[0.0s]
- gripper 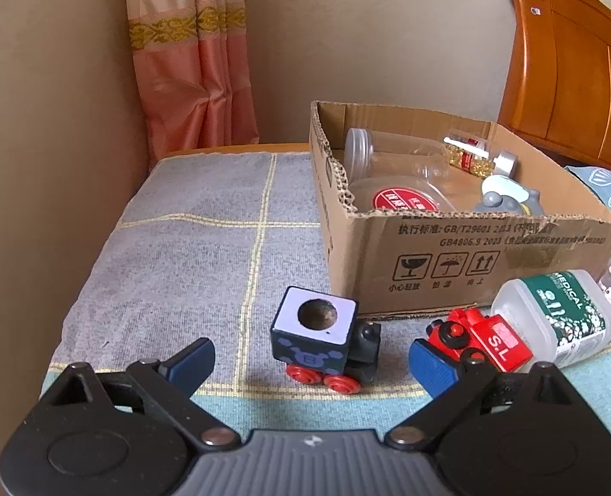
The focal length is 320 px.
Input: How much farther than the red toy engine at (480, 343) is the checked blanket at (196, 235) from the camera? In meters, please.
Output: 0.104 metres farther.
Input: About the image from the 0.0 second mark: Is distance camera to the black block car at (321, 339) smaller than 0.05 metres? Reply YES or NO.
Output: NO.
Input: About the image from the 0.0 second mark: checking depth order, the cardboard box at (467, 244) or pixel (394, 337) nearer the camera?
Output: The cardboard box at (467, 244) is closer.
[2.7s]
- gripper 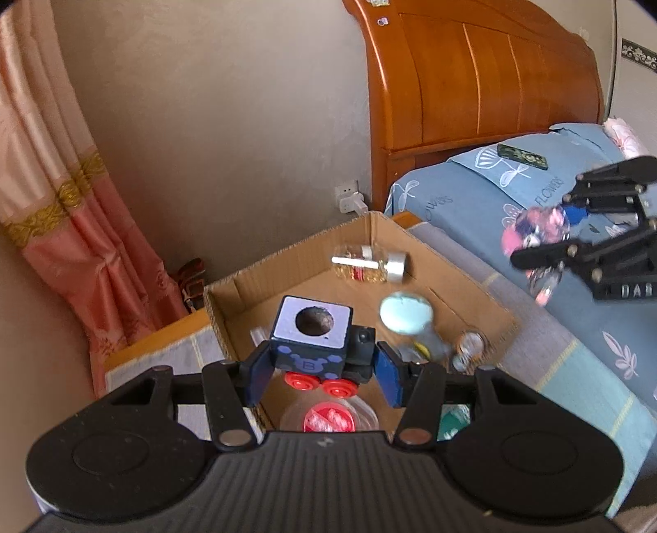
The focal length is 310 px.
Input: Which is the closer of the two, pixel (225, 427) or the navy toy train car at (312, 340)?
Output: Closer: pixel (225, 427)
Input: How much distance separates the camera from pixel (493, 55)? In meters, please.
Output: Estimated at 0.714 metres.
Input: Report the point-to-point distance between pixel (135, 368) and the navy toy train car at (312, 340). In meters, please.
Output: Roughly 0.340 metres in a straight line.
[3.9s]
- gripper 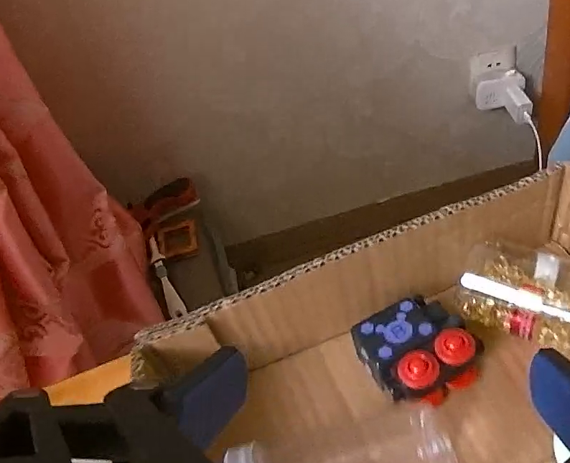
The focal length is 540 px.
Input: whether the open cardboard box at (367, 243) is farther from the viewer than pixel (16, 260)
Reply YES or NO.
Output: NO.
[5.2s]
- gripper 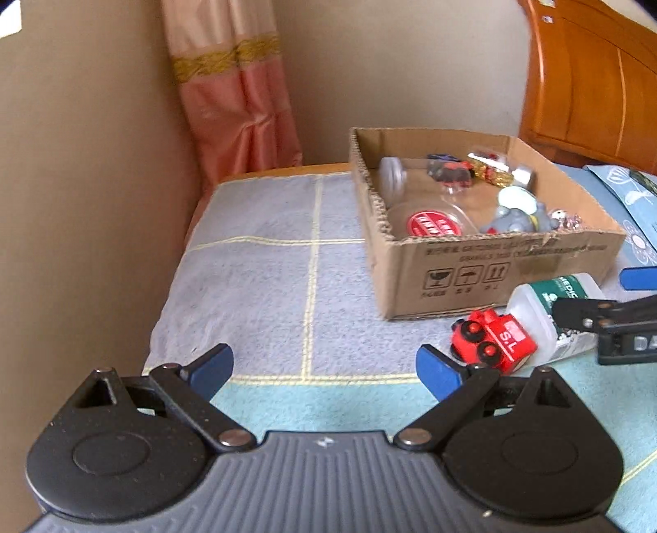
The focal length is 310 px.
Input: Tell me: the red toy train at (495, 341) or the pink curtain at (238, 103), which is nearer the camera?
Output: That would be the red toy train.
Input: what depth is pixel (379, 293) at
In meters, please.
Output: Roughly 0.225 metres from the viewpoint.
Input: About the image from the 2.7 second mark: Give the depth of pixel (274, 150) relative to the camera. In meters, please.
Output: Looks like 0.834 metres.
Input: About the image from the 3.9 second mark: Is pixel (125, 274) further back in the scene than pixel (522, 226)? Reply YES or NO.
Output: YES.
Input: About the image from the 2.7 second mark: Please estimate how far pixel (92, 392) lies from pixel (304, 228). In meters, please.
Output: Roughly 0.833 metres in a straight line.
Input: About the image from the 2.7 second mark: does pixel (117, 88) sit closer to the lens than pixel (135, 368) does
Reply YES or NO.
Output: NO.
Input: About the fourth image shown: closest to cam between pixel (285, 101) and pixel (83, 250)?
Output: Pixel (83, 250) is nearer.
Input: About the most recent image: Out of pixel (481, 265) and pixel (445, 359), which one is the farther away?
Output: pixel (481, 265)
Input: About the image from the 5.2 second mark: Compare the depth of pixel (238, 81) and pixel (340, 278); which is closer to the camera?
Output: I'd say pixel (340, 278).
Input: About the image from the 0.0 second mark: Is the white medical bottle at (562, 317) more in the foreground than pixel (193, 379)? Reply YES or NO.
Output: NO.
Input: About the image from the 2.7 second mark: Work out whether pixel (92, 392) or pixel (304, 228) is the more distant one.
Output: Pixel (304, 228) is farther.
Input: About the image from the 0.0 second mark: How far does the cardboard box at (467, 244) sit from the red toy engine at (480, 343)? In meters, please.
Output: Close to 0.055 metres.
